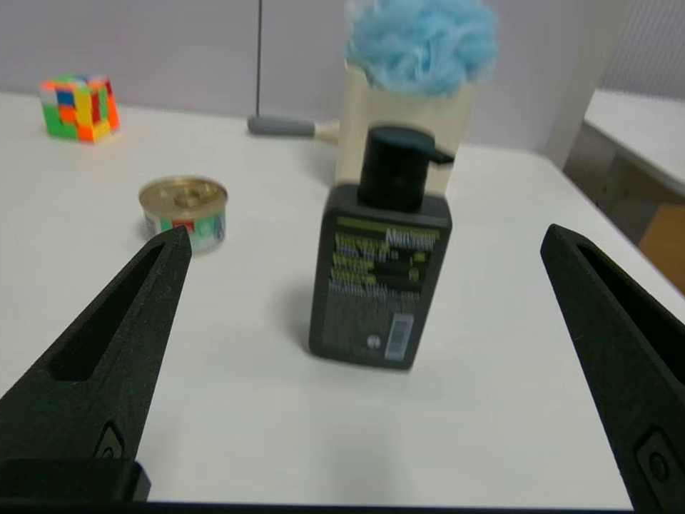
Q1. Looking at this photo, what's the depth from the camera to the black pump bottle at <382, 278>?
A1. 238 millimetres

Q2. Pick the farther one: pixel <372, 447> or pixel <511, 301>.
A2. pixel <511, 301>

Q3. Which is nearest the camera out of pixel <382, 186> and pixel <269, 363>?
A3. pixel <382, 186>

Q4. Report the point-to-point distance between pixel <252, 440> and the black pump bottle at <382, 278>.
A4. 103 millimetres

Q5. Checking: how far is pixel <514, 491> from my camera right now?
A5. 219 millimetres

